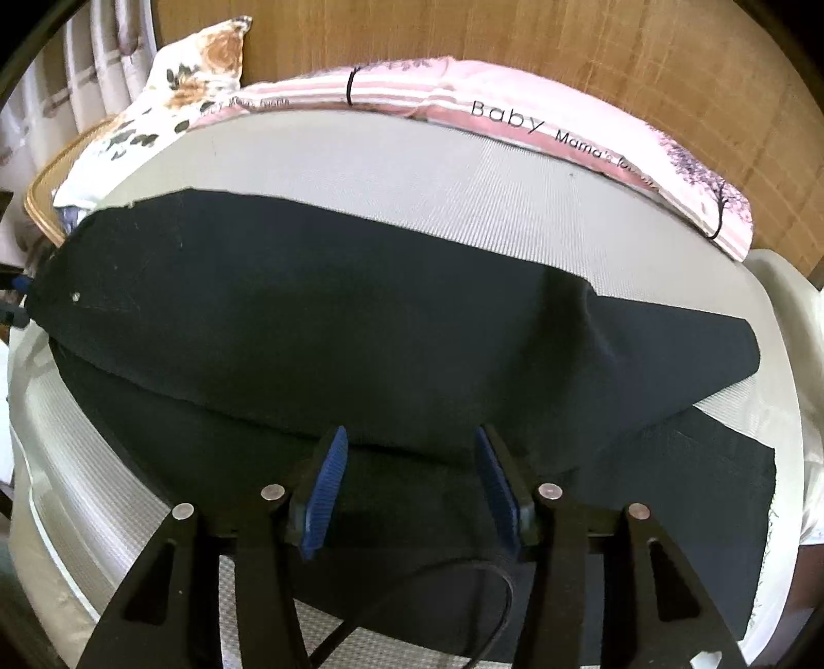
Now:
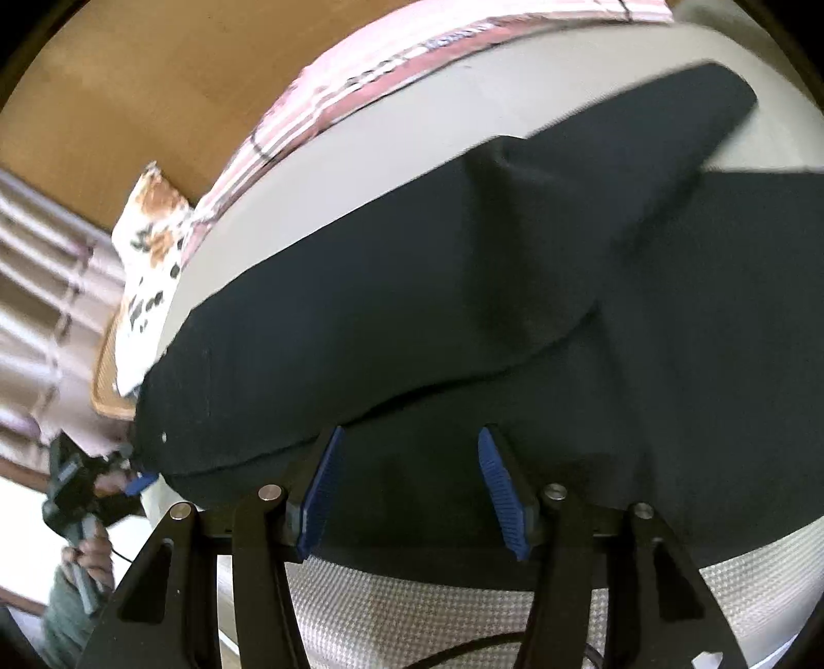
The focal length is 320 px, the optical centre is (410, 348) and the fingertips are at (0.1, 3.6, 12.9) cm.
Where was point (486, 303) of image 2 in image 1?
[506, 404]
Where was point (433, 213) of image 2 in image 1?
[497, 294]
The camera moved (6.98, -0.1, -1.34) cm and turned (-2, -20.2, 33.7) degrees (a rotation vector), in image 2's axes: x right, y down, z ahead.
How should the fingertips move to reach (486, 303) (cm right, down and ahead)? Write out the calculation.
Match in image 1: (506, 404)
Lens distortion: small
Corrected for the turn = (506, 404) rotated by (2, 20.2, -33.7) degrees = (659, 291)
Shift in x = 659 − 486 = 173 px
Pixels from centre = 659 − 410 = 249 px
Depth = (focal length × move right − pixels from centre × move ahead) / shift = (320 × 6.98 − 249 × (-1.34)) / 173 = (2233.6 − (-333.66)) / 173 = 2567.26 / 173 = 14.8 cm
Right of the camera ≈ 3.7 cm
Down from the camera ≈ -2.2 cm
Offset = (right, down, depth) − fingertips = (3.7, -2.2, 14.8) − (0.1, 3.6, 12.9) = (3.6, -5.8, 1.9) cm
Between the fingers? no
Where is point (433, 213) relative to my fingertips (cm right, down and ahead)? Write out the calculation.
Match in image 1: (497, 294)
Lens distortion: small
Corrected for the turn = (497, 294) rotated by (2, 20.2, -33.7) degrees = (571, 192)
Shift in x = 571 − 433 = 138 px
Pixels from centre = 571 − 410 = 161 px
Depth = (focal length × move right − pixels from centre × move ahead) / shift = (320 × 6.98 − 161 × (-1.34)) / 138 = (2233.6 − (-215.74)) / 138 = 2449.34 / 138 = 17.7 cm
Right of the camera ≈ 1.4 cm
Down from the camera ≈ -8.1 cm
Offset = (right, down, depth) − fingertips = (1.4, -8.1, 17.7) − (0.1, 3.6, 12.9) = (1.3, -11.7, 4.8) cm
Between the fingers? no
